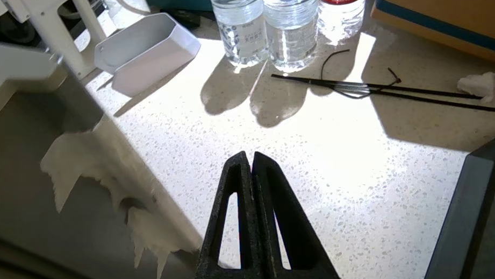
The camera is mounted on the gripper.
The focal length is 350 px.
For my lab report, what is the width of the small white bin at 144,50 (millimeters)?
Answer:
Something like 134 millimeters.
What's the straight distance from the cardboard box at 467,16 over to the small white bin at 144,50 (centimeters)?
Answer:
Estimated: 43.9 centimeters.
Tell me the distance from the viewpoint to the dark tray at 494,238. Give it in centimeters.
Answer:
Roughly 33.8 centimeters from the viewpoint.
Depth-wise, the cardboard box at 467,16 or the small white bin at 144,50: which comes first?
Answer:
I'd say the cardboard box.
